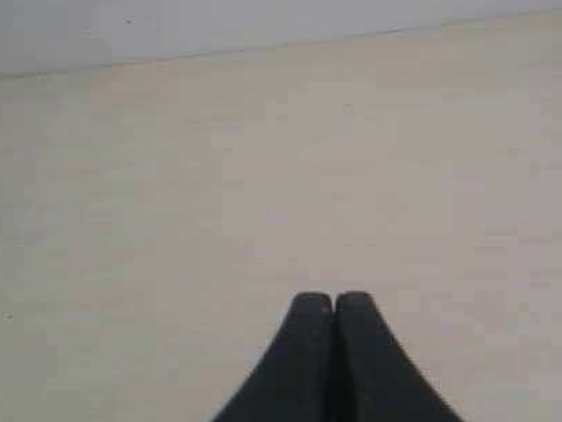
Q1. Is the gap between the camera and the point at (39, 240) smaller than 70 cm? (Y/N)
A1. Y

Q2. Is the gap between the camera and the point at (78, 28) smaller than 100 cm? (Y/N)
A2. Y

Q3. Is the gap between the camera and the point at (311, 58) smaller than 90 cm? (Y/N)
A3. Y

Q4. Is the gap between the camera and the point at (6, 32) smaller than 41 cm? (Y/N)
A4. N

Q5. Is the gap between the camera and the point at (533, 281) smaller than 95 cm? (Y/N)
A5. Y

Q6. Is the gap between the camera and the point at (188, 23) smaller than 110 cm? (Y/N)
A6. Y

Q7. How much distance lies between the point at (6, 32) and the point at (188, 23), point to point?
A7. roughly 17.0 cm

